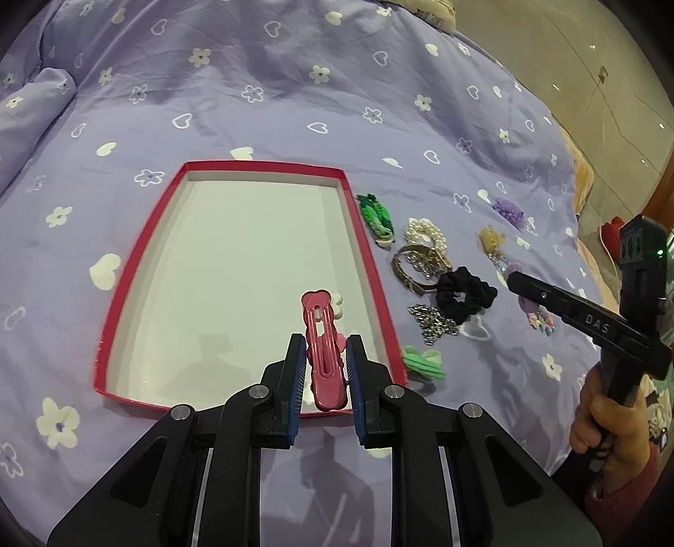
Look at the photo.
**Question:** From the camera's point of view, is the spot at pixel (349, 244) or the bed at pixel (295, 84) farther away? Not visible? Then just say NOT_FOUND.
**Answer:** the bed at pixel (295, 84)

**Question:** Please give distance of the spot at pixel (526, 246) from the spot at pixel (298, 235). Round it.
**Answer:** about 41 cm

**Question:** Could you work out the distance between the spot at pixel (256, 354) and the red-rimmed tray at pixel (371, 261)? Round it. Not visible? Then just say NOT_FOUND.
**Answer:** about 12 cm

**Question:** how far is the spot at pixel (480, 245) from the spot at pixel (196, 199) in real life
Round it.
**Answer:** about 40 cm

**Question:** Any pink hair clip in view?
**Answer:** yes

